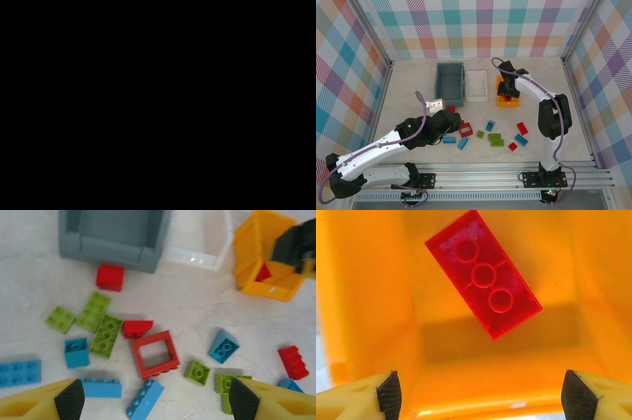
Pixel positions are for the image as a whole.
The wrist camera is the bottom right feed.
the red brick located at [482, 273] z distance from camera (mm): 136
Image-frame vertical shift to point the jaws at the orange-yellow bin located at [607, 253]: up
required lateral move for the orange-yellow bin located at [607, 253]: right
Euclidean distance to the orange bin located at [352, 253] from fingertips (mm): 67
Fingers up or down in cam image for the red brick located at [482, 273]: up
